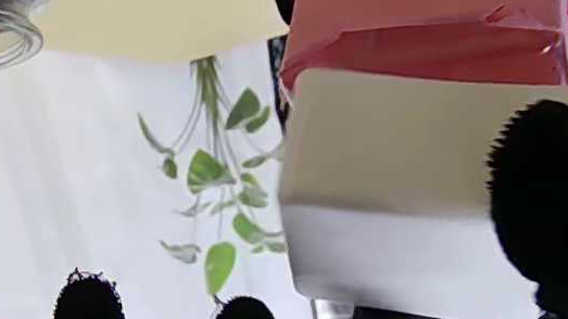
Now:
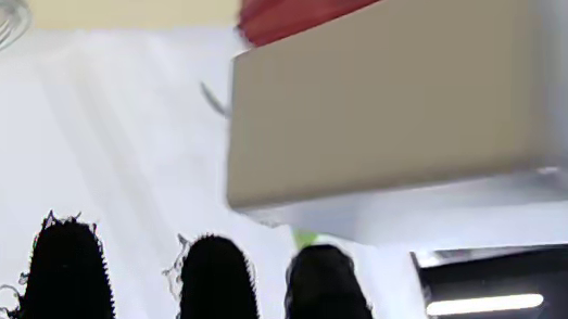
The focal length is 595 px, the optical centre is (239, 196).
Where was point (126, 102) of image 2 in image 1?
[65, 122]
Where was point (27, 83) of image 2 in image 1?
out of view
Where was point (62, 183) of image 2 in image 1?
out of view
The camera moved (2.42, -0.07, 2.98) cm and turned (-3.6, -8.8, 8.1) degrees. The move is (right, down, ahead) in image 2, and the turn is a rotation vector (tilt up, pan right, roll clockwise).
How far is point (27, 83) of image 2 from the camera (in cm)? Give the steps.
In image 1: out of view, so can't triangulate
Depth: about 64.8 cm
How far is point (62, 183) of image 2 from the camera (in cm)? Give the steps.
In image 1: out of view, so can't triangulate
Depth: about 63.8 cm
